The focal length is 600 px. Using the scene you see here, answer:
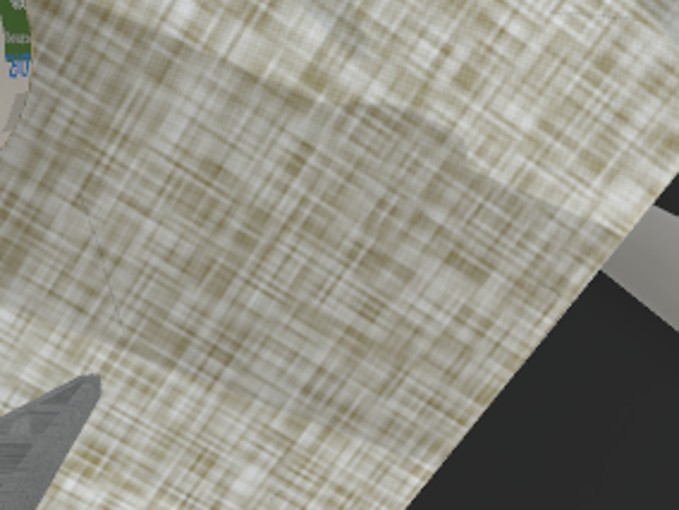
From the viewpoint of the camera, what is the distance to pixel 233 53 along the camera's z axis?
0.149 metres

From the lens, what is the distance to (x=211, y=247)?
167 millimetres

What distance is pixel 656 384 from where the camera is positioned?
559 millimetres

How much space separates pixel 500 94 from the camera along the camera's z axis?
0.508ft

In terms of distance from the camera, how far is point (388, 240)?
6.62 inches

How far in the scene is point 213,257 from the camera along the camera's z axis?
6.63 inches

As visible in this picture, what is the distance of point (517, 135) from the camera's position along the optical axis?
0.159 m

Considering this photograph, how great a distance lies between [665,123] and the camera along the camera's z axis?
159 millimetres

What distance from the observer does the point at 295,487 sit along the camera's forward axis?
0.640 feet
